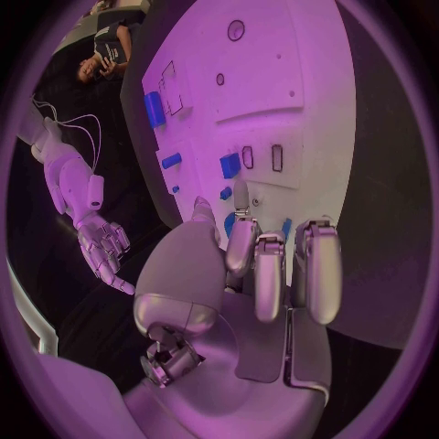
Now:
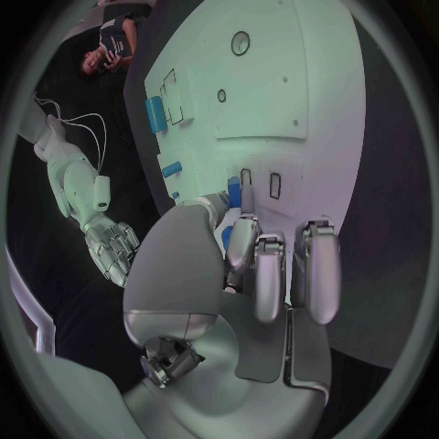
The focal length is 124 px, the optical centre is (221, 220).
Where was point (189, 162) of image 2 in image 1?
[189, 152]
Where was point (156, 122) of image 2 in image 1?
[155, 115]
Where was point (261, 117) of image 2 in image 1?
[259, 93]
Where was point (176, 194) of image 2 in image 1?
[176, 188]
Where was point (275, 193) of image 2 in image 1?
[278, 166]
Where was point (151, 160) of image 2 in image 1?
[149, 158]
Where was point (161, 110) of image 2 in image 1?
[160, 104]
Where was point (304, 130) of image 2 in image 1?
[300, 99]
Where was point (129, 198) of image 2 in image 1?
[128, 203]
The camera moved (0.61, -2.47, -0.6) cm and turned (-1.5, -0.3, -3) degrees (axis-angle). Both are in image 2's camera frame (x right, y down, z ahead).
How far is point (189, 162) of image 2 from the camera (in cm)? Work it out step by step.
Same point in image 1: (189, 152)
Lens distortion: too large to triangulate
Depth by eye ≈ 22.3 cm
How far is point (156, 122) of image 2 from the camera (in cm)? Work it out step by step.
Same point in image 1: (155, 115)
Lens distortion: too large to triangulate
Depth by eye ≈ 20.1 cm
